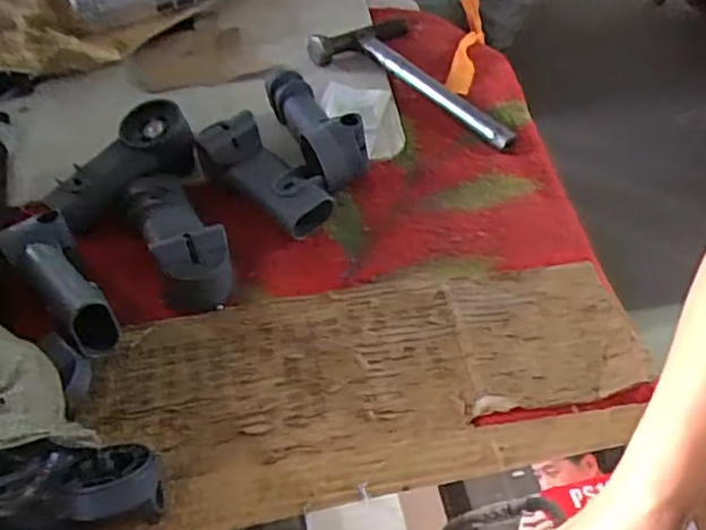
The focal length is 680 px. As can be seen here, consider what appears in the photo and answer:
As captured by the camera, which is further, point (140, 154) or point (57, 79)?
point (57, 79)

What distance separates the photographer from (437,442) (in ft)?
1.633

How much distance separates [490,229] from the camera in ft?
2.159

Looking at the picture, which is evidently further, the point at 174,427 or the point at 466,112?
the point at 466,112

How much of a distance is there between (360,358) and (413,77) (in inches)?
15.64

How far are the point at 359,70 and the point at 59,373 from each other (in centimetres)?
50.4

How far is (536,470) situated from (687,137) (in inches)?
76.16

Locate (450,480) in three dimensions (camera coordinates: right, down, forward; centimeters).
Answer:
(6.9, 15.2, 48.1)

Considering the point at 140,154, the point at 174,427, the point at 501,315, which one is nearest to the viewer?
the point at 174,427

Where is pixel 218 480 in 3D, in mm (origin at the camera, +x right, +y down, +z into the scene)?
(-96, 154, 486)

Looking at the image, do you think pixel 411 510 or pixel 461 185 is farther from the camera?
pixel 461 185

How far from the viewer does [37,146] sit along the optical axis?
734 millimetres

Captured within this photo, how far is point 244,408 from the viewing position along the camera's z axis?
52.5 centimetres

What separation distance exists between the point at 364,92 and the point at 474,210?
220 millimetres

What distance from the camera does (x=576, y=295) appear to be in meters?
0.598

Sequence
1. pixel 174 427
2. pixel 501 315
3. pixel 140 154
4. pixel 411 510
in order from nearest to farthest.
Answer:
1. pixel 411 510
2. pixel 174 427
3. pixel 501 315
4. pixel 140 154

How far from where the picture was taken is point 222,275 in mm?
591

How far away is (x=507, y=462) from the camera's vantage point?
0.489 metres

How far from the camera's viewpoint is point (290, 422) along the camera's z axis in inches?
20.18

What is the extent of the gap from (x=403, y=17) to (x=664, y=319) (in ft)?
3.051

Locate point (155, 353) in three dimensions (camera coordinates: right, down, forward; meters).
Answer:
(-0.164, 0.074, 0.566)

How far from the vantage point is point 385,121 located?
757mm

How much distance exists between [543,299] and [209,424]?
0.982 feet
